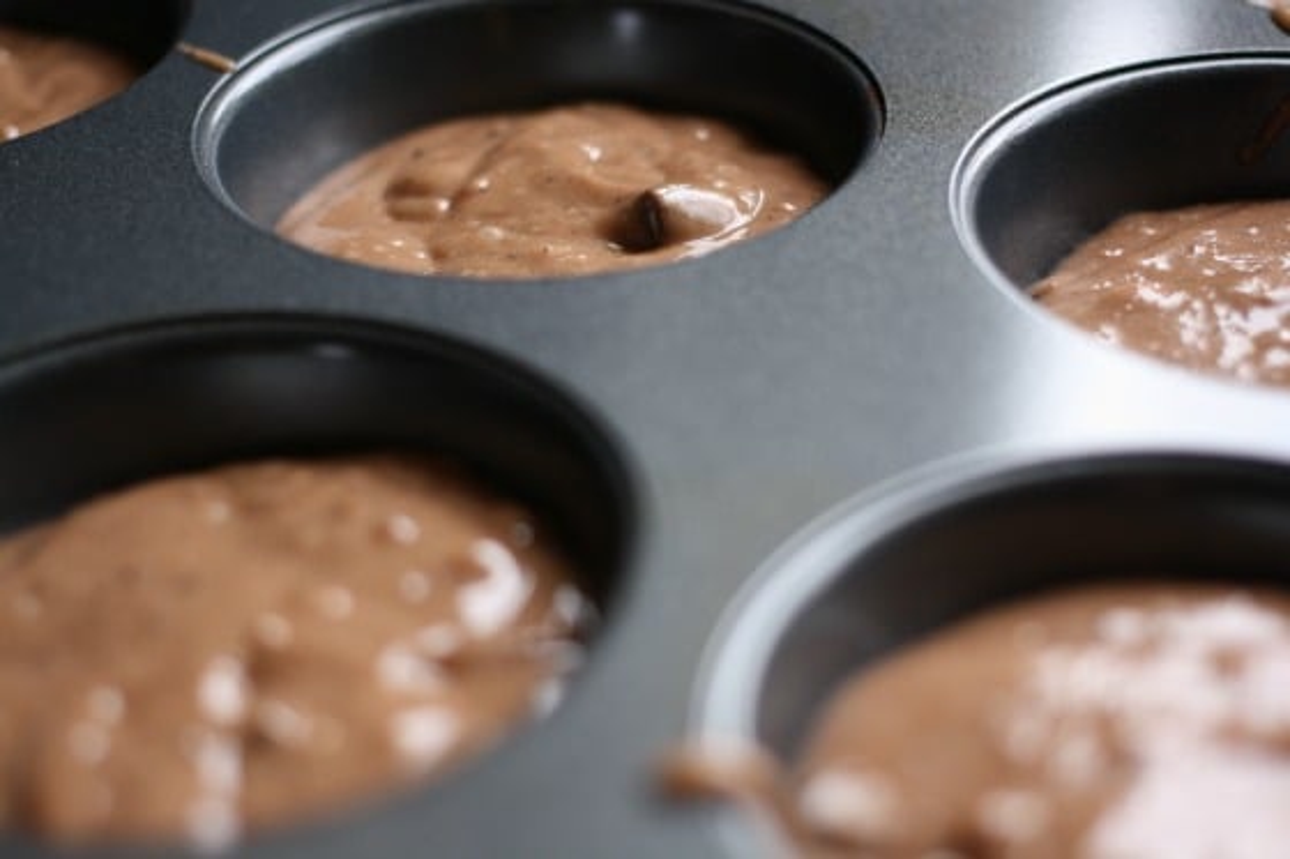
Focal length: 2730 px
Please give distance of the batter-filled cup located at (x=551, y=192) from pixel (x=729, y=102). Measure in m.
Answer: 0.029
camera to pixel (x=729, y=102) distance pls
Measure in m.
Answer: 0.303
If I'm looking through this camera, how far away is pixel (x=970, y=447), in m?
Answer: 0.224
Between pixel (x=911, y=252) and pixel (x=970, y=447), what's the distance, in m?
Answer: 0.029
